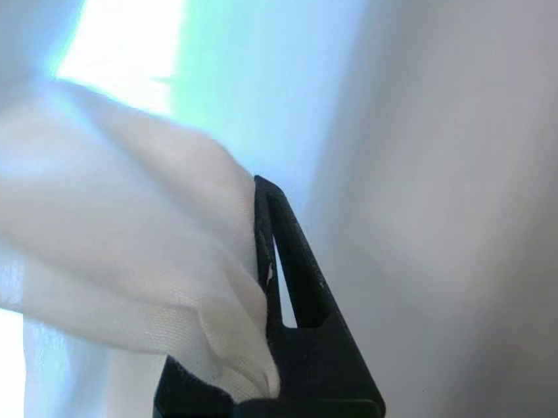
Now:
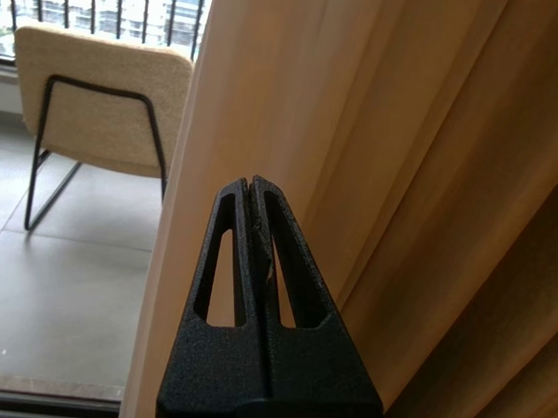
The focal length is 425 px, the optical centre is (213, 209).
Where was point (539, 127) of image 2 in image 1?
out of view
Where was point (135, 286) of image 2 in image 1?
out of view
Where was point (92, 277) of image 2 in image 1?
out of view
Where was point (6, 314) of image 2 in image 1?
out of view
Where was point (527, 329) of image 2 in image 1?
out of view
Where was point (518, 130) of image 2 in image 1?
out of view
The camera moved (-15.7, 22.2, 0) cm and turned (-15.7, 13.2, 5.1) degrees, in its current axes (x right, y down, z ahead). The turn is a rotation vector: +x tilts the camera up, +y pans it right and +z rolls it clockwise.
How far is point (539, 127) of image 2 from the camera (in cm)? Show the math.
In image 1: out of view, so can't triangulate
Depth ≈ 31.5 cm
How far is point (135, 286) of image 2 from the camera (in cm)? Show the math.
In image 1: out of view, so can't triangulate
Depth ≈ 151.2 cm
